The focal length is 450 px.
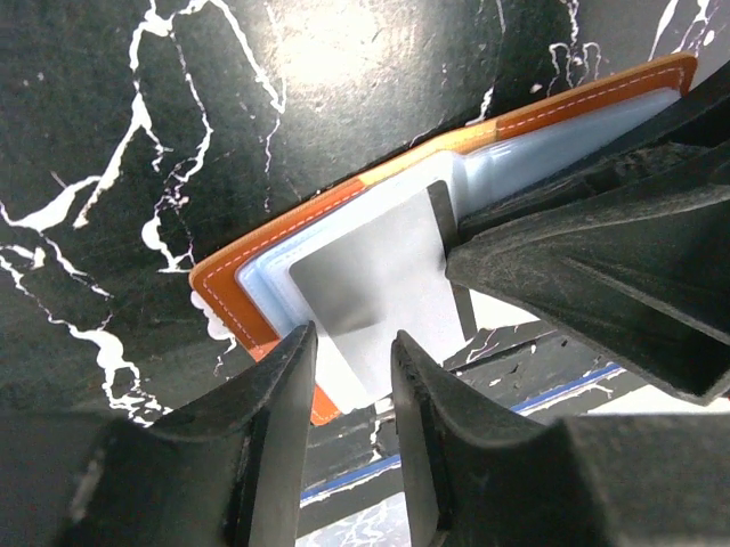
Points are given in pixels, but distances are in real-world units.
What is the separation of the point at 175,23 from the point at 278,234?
2.22 inches

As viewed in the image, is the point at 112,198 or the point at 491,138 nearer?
the point at 112,198

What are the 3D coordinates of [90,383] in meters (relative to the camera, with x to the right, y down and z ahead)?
(-0.085, 0.034, 0.141)

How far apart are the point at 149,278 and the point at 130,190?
1.10 inches

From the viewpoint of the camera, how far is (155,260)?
0.405 feet

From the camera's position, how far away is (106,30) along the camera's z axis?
0.088m

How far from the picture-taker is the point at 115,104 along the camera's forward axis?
96 millimetres

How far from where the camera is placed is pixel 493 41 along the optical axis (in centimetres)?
12.2

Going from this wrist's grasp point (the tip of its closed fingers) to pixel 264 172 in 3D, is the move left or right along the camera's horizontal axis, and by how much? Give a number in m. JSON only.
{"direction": "left", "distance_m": 0.023}

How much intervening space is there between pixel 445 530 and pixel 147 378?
116 millimetres

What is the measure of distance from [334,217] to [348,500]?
21.8 centimetres

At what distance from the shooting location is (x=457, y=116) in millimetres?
133

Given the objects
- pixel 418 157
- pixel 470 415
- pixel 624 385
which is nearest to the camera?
pixel 470 415

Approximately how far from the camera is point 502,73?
0.130 meters

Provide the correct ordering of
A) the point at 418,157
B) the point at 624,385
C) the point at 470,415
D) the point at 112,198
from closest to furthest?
1. the point at 470,415
2. the point at 112,198
3. the point at 418,157
4. the point at 624,385

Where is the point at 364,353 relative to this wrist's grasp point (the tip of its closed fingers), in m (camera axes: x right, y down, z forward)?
(0.005, 0.010, 0.016)

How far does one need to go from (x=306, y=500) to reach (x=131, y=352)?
16.0 centimetres

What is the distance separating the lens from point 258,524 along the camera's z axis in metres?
0.073

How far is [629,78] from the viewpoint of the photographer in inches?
4.84

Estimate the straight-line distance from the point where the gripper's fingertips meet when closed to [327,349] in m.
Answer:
0.013

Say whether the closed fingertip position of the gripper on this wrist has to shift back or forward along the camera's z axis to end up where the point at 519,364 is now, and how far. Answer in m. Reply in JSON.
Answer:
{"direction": "forward", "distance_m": 0.109}

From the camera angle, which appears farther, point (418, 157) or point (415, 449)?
point (418, 157)

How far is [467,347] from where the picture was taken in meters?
0.218

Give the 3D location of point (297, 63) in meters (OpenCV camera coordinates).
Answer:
(-0.014, -0.051, 0.106)

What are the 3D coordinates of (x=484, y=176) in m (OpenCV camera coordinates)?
(0.039, -0.031, 0.137)

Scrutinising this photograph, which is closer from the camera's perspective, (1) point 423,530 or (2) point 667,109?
(1) point 423,530

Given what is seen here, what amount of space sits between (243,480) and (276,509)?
1.14 inches
